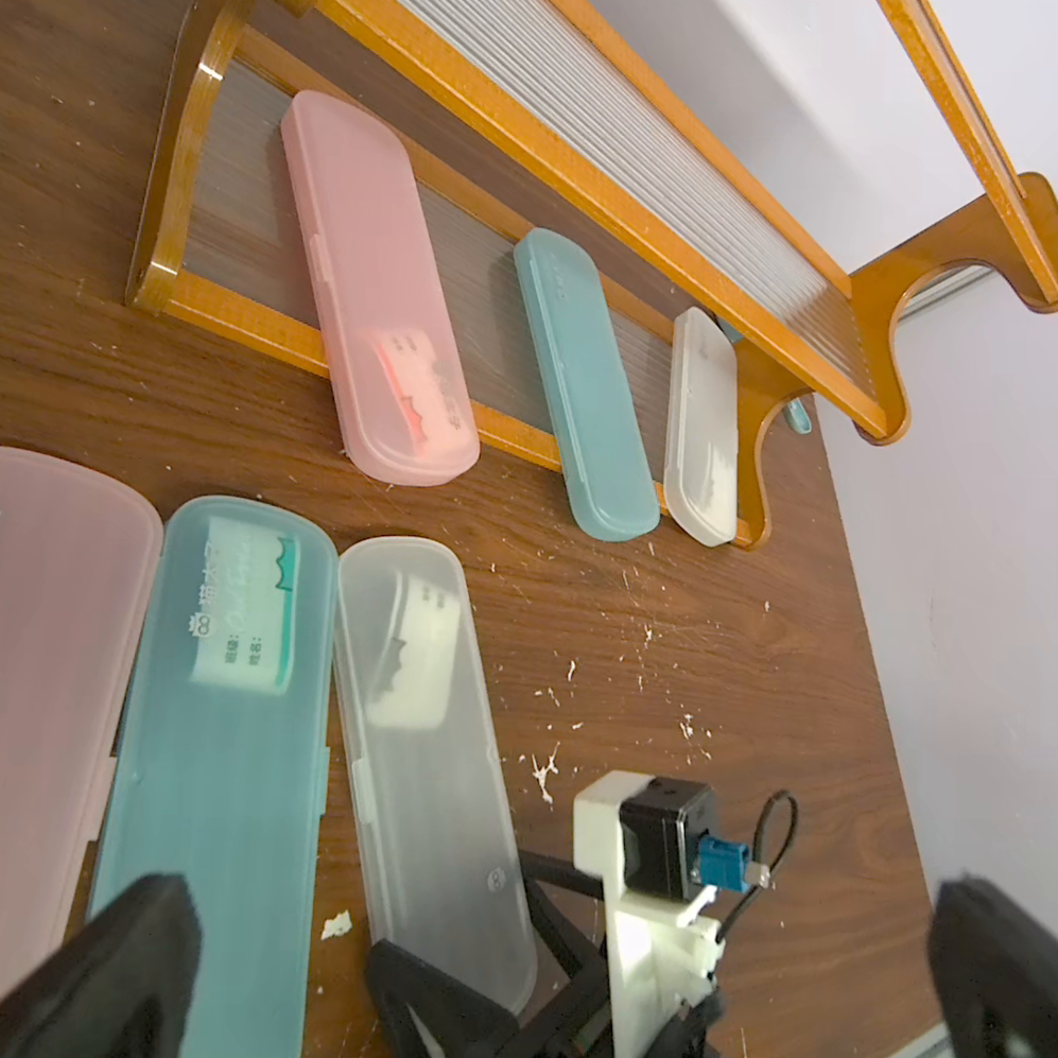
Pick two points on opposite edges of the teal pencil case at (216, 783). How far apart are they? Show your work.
Real size ~ 7.7 cm
Edge pixels: (116, 774), (325, 794)
Apparent size = sqrt((325 - 116)**2 + (794 - 774)**2) = 210 px
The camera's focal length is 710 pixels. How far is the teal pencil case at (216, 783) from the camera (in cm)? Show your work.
Depth = focal length * real size / apparent size = 710 * 7.7 / 210 = 26.0 cm
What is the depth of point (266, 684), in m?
0.30
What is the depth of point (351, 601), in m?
0.34
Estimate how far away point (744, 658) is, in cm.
60.1
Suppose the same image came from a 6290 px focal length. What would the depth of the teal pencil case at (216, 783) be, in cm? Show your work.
Depth = focal length * real size / apparent size = 6290 * 7.7 / 210 = 230.6 cm
